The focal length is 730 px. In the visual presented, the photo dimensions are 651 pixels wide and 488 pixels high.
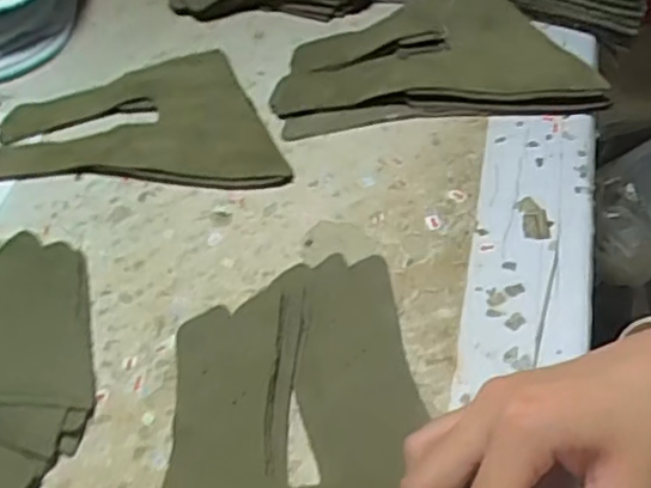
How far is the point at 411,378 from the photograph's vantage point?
1.142ft

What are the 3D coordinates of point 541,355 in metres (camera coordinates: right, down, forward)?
(0.104, 0.054, 0.346)

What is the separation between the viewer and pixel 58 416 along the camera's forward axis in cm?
35.6

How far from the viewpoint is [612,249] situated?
0.446 metres

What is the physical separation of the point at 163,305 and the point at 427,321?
0.144 metres

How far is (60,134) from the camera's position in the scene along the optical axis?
51.2 cm

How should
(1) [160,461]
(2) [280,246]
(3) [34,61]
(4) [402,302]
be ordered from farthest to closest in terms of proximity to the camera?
(3) [34,61]
(2) [280,246]
(4) [402,302]
(1) [160,461]

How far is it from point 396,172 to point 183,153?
5.46 inches

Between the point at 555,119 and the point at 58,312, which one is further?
the point at 555,119

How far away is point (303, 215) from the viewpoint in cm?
43.3

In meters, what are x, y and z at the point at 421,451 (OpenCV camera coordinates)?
(0.038, 0.081, 0.286)

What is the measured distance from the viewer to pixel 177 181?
467 mm

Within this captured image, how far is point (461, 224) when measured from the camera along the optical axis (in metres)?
0.409

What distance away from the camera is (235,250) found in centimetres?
42.3

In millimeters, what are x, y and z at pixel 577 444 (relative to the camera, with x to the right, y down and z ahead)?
(89, 71, 252)

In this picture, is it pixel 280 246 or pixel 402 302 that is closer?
pixel 402 302

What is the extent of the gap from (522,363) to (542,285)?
0.050m

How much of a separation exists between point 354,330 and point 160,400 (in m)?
0.099

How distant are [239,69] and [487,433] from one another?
14.26 inches

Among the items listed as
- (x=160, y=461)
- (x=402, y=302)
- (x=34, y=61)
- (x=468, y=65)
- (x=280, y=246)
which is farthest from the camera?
(x=34, y=61)

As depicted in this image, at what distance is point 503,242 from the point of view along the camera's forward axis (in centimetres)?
39.5

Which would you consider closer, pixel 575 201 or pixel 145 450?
pixel 145 450

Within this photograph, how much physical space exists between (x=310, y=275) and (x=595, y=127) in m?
0.211
